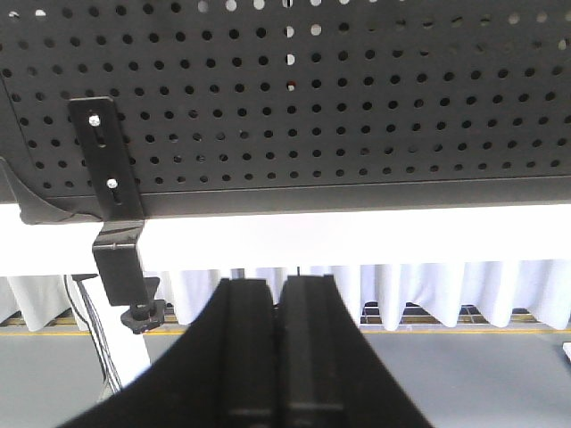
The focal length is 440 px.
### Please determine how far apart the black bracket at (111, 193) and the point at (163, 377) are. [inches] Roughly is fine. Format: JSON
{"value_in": 10}

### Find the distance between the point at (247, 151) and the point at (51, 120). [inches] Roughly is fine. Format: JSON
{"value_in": 5}

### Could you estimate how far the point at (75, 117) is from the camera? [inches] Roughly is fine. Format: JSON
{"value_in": 11}

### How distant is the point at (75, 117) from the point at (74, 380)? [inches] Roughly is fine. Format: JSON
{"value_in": 46}

